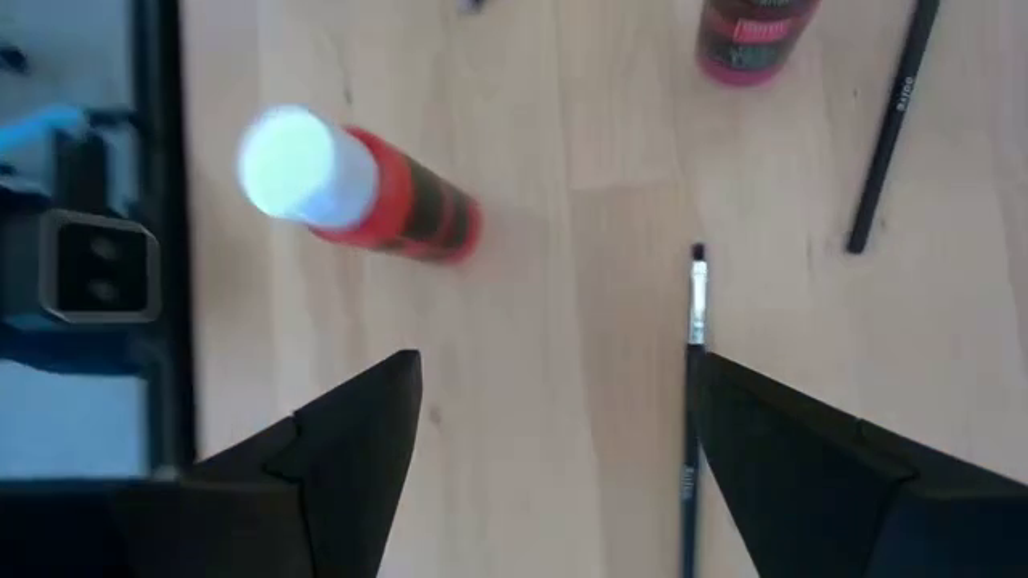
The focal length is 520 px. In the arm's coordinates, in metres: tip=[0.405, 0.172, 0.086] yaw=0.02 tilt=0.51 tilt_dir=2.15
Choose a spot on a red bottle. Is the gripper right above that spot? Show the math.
Red bottle: at (326, 177)
Spot straight below the gripper: (609, 349)
Error right in the image ≈ -0.056 m
Error up in the image ≈ 0.045 m
Image right, in the arm's axes = (cos(yaw), sin(yaw)) = (cos(0.02), sin(0.02)) = (1.000, 0.020)
Image up, in the arm's axes = (-sin(yaw), cos(yaw)) = (-0.020, 1.000)
Move = error right × image right + error up × image up = -0.056 × (1.000, 0.020) + 0.045 × (-0.020, 1.000) = (-0.057, 0.044) m
Goal = tip + move = (0.405, 0.172) + (-0.057, 0.044) = (0.348, 0.216) m
Length of the move = √((-0.057)² + 0.044²) = 0.072 m
Lined up (within 0.02 m)? 0.072 ≥ 0.02, so no
